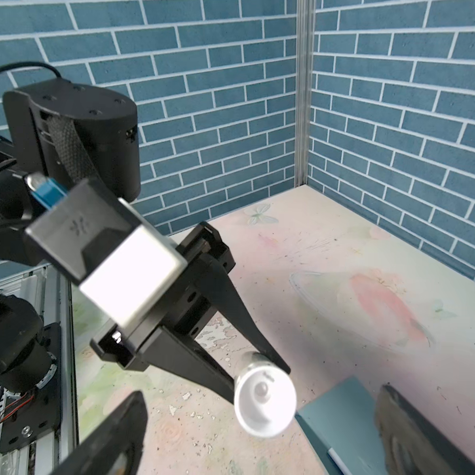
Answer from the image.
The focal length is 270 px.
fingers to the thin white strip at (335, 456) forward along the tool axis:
128 millimeters
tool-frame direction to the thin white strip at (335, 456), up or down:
down
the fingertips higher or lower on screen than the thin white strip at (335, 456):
higher
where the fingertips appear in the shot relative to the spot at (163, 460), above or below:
above
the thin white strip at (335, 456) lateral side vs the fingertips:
right
